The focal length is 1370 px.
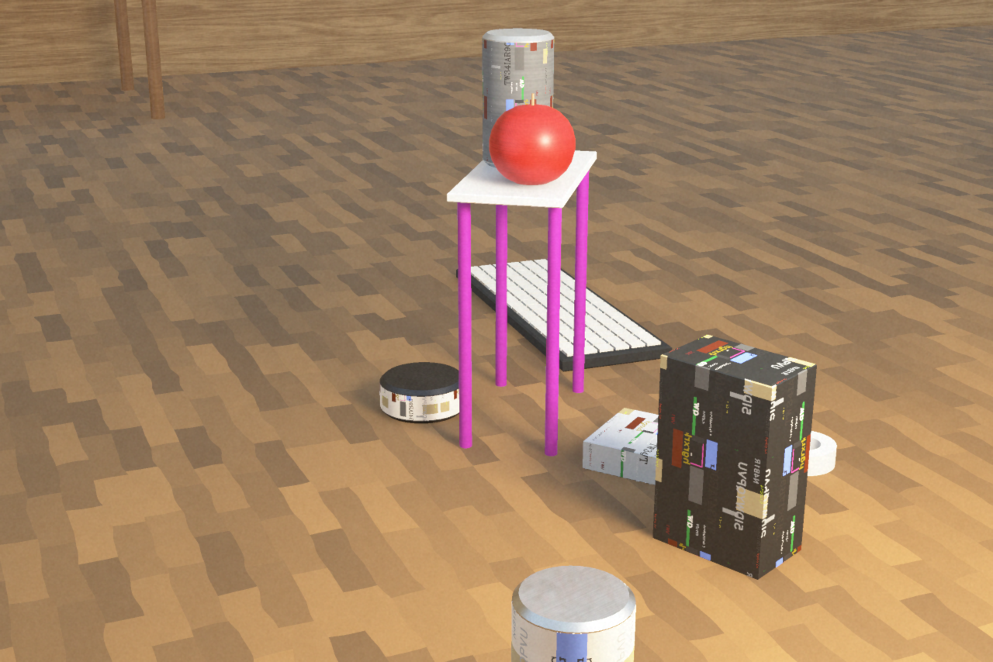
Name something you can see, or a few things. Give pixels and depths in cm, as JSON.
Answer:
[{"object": "keyboard", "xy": [602, 324], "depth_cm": 155.7}, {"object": "can", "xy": [420, 392], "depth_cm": 131.6}]

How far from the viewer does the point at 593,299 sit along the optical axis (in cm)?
163.9

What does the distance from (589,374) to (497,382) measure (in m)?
0.10

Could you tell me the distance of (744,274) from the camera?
1795 mm

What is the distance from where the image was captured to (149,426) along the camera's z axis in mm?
1321

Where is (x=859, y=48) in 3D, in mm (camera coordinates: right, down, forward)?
(1009, -787, 3799)

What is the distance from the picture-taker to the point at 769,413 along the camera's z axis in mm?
1000

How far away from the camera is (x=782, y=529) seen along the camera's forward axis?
1057 millimetres

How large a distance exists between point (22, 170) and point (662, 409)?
1.64 metres

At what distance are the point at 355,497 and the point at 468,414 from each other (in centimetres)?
14.5

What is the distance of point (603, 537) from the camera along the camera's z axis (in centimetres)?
111.1

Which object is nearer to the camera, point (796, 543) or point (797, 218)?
point (796, 543)

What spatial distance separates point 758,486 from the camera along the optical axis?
1.02 metres

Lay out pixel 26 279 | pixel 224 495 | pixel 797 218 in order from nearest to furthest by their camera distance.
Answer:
pixel 224 495 < pixel 26 279 < pixel 797 218

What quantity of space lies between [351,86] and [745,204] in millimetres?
1328

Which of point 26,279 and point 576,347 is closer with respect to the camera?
point 576,347

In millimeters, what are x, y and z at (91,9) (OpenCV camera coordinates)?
(-954, -758, 3219)

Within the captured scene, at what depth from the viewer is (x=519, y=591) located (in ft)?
2.68
